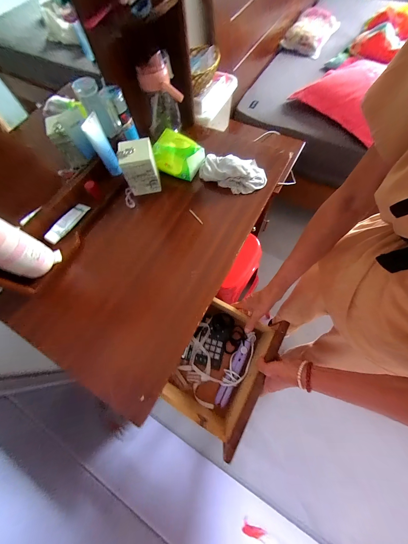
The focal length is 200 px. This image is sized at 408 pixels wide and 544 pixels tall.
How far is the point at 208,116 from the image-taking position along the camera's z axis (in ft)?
2.362

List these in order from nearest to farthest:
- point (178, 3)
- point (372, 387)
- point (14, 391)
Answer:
point (372, 387)
point (178, 3)
point (14, 391)

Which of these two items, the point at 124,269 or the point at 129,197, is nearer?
the point at 124,269

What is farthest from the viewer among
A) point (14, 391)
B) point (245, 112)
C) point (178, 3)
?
point (245, 112)

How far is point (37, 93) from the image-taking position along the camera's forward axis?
162.5 centimetres

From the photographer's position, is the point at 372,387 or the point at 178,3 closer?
the point at 372,387

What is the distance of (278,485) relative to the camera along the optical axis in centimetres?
95.5

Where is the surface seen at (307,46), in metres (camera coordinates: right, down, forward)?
(0.640, -1.391, 1.230)

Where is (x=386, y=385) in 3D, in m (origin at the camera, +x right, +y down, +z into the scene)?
(0.257, 0.160, 0.280)

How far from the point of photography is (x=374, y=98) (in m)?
0.219

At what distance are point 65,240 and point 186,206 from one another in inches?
13.09

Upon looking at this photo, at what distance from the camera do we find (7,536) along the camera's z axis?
1.139 ft

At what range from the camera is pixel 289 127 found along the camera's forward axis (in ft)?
3.211

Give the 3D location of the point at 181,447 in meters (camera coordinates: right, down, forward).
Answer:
(-0.102, 0.808, 0.919)

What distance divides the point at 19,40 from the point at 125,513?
2384 millimetres

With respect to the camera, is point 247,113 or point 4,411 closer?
point 4,411

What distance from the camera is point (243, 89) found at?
1147 mm

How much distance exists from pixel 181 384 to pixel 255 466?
0.872 metres

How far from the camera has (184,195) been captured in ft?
1.904

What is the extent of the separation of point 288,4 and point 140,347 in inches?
85.38

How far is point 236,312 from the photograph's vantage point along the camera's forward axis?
0.482 metres

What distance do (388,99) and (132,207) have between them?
0.538 meters

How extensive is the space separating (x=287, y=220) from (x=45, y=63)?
1929mm
